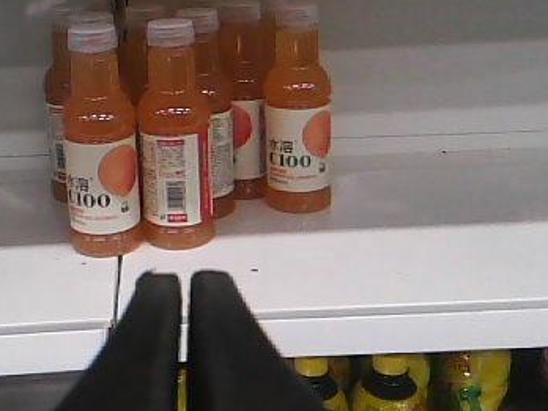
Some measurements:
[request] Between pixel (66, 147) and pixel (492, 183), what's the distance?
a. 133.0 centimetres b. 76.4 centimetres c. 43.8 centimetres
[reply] c
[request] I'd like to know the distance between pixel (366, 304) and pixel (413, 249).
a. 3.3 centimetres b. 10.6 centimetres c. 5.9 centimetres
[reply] b
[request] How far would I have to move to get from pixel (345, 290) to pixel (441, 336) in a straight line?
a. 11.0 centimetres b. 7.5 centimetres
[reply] b
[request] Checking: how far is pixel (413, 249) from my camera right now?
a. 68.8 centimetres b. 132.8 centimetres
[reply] a
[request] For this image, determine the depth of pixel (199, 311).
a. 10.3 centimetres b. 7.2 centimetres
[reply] a
